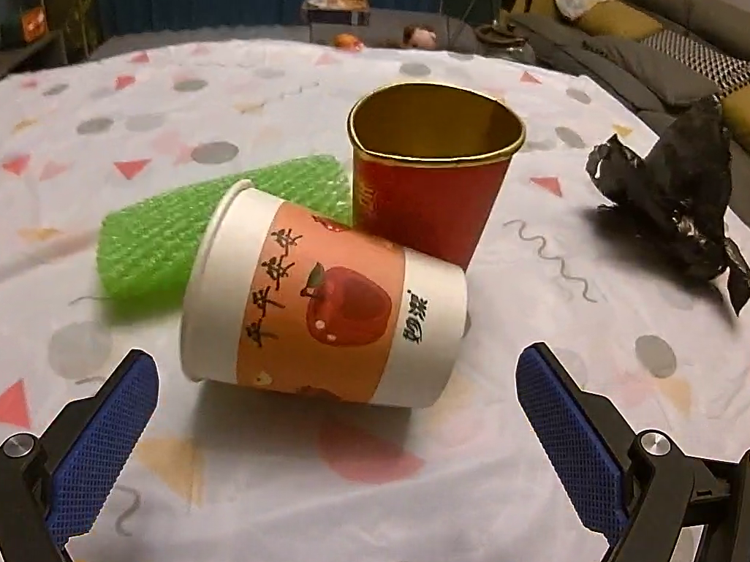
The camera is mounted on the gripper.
Q: how long is the paper cup at pixel (296, 304) actually, not in the image
I need it in centimeters.
A: 8.1
Q: I need the width of the paper cup at pixel (296, 304). I need it in centimeters.
A: 5.4
Q: How far from the camera would you say the black plastic bag at pixel (673, 191) is? I need it in centimeters.
A: 23.7
Q: How far does the red cup at pixel (425, 188) lie from the point of view of this shot? I need it in centimeters.
A: 14.8
